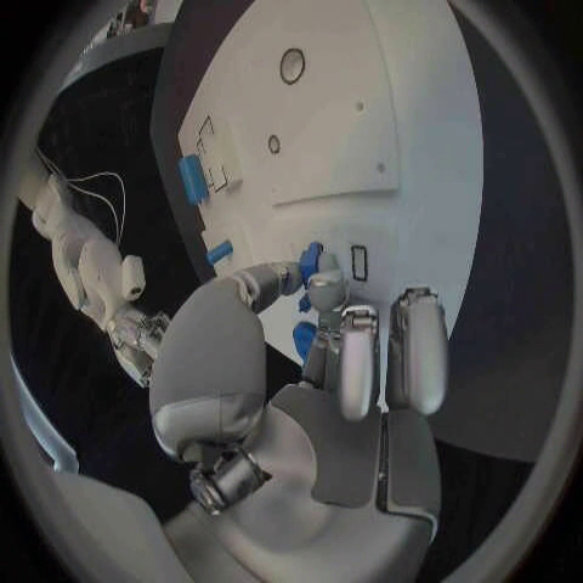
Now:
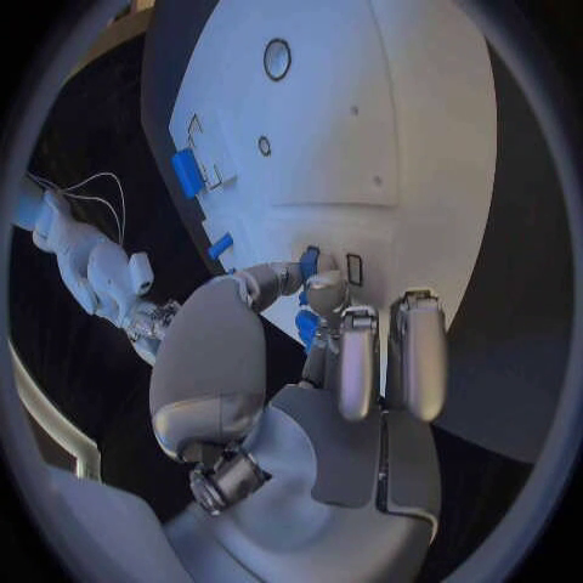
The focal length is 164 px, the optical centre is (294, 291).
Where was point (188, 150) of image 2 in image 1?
[195, 155]
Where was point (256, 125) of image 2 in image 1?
[267, 125]
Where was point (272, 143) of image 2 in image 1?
[282, 142]
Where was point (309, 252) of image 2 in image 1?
[311, 249]
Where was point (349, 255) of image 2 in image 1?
[353, 247]
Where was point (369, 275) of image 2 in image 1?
[372, 271]
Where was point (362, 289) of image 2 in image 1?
[364, 287]
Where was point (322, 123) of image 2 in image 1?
[330, 120]
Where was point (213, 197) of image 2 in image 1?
[216, 201]
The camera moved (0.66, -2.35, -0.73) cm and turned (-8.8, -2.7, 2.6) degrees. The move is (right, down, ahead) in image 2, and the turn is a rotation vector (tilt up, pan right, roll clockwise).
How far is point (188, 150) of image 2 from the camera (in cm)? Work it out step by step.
Match in image 1: (195, 155)
Lens distortion: too large to triangulate
Depth: about 17.7 cm
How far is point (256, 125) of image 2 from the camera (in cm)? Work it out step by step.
Match in image 1: (267, 125)
Lens distortion: too large to triangulate
Depth: about 10.0 cm
